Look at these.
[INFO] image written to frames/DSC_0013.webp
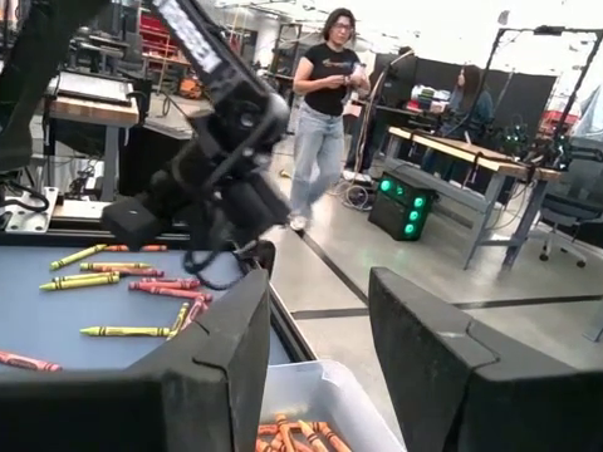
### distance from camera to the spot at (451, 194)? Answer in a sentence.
The camera is separated from the spot at (451, 194) by 327 cm.

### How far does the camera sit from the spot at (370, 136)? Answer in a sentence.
Along the camera's viewing axis, the spot at (370, 136) is 388 cm out.

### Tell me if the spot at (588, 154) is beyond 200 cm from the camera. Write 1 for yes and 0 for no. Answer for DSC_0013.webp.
1

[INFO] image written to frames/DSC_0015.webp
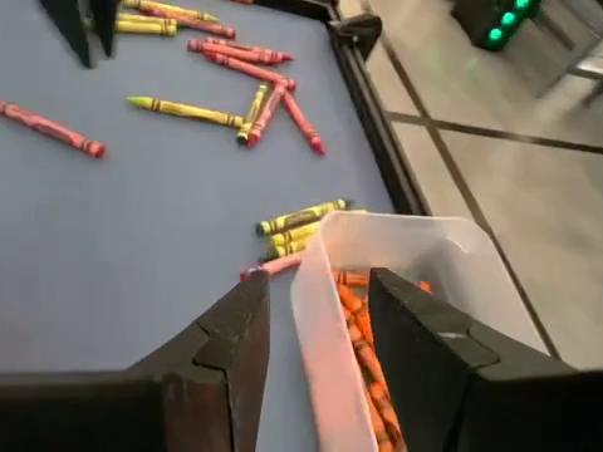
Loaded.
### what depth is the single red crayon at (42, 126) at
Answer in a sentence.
The camera sees the single red crayon at (42, 126) at a depth of 26 cm.

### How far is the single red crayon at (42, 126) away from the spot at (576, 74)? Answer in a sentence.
A string stretched from the single red crayon at (42, 126) to the spot at (576, 74) would measure 346 cm.

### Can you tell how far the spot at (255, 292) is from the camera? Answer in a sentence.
In this image, the depth of the spot at (255, 292) is roughly 9 cm.

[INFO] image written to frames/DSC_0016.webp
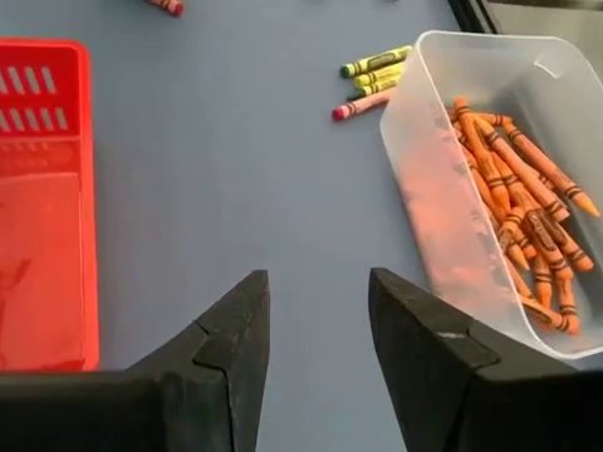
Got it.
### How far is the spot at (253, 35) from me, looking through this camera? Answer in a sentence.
Measured from the camera, the spot at (253, 35) is 29 cm away.

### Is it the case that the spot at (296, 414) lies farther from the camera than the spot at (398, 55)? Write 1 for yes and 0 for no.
0

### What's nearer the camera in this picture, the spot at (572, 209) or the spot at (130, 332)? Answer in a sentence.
Checking the spot at (572, 209) against the spot at (130, 332), the one with less depth is the spot at (130, 332).

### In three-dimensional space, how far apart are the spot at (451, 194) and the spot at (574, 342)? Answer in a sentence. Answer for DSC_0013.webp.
The 3D distance between the spot at (451, 194) and the spot at (574, 342) comes to 131 cm.

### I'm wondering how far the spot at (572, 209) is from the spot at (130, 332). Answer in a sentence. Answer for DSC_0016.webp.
The spot at (572, 209) lies at a distance from the spot at (130, 332) of about 28 cm.

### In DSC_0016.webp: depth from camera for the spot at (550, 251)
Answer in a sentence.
From where the picture was taken, the spot at (550, 251) is about 26 cm away.

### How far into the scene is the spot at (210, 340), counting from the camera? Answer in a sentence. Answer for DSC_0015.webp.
The spot at (210, 340) has a depth from the camera of 7 cm.

